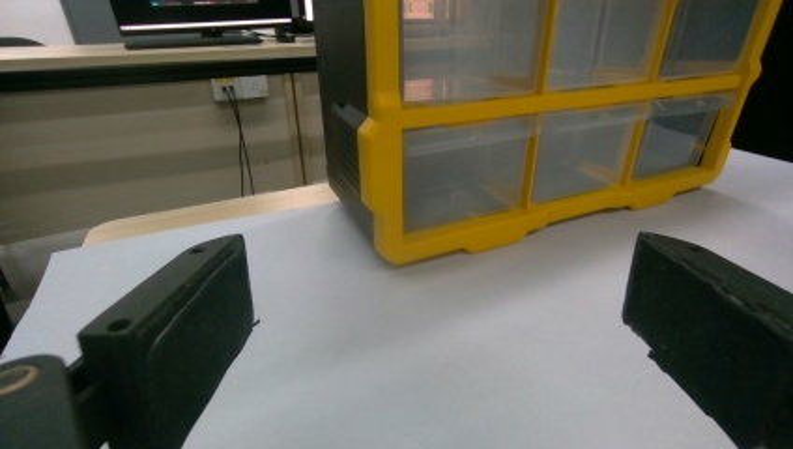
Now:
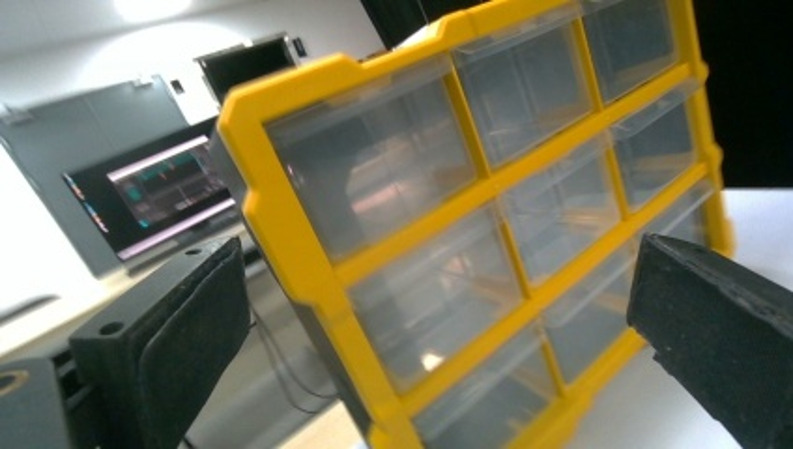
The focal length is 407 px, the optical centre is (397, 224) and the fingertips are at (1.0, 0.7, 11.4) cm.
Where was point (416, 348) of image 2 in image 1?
[432, 71]
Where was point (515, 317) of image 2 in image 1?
[522, 101]
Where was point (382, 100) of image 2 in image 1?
out of view
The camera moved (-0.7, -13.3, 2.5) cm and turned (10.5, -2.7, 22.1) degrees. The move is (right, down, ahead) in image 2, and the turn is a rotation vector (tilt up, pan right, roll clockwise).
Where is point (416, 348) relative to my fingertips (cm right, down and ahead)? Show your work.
Match in image 1: (432, 71)
Lens distortion: small
Corrected for the turn = (432, 71) rotated by (-10.5, 2.7, -22.1) degrees = (405, 144)
Shift in y = 144 - 348 = -204 px
Pixels from centre = 144 - 224 = -80 px
Depth = (focal length · move down - pixels from centre · move ahead) / shift = (407 · (-13.3) - (-80) · 2.5) / (-204) = (-5413.1 - (-200)) / (-204) = -5213.1 / (-204) = 25.6 cm
Right of the camera = (x - centre x) · depth / focal length = (416 - 397) · 25.6 / 407 = 1.2 cm
Down from the camera = (y - centre y) · depth / focal length = (348 - 224) · 25.6 / 407 = 7.8 cm
From the fingertips = (right, down, depth) - fingertips = (1.2, 7.8, 25.6) - (1.0, 0.7, 11.4) = (0.2, 7.1, 14.2) cm
Between the fingers? no
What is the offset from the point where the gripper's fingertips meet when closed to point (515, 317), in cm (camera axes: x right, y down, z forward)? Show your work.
Match in image 1: (522, 101)
Lens distortion: small
Corrected for the turn = (522, 101) rotated by (-10.5, 2.7, -22.1) degrees = (496, 137)
Shift in y = 137 - 317 = -180 px
Pixels from centre = 137 - 224 = -87 px
Depth = (focal length · move down - pixels from centre · move ahead) / shift = (407 · (-13.3) - (-87) · 2.5) / (-180) = (-5413.1 - (-217.5)) / (-180) = -5195.6 / (-180) = 28.9 cm
Right of the camera = (x - centre x) · depth / focal length = (515 - 397) · 28.9 / 407 = 8.4 cm
Down from the camera = (y - centre y) · depth / focal length = (317 - 224) · 28.9 / 407 = 6.6 cm
From the fingertips = (right, down, depth) - fingertips = (8.4, 6.6, 28.9) - (1.0, 0.7, 11.4) = (7.4, 5.9, 17.5) cm
Between the fingers? no
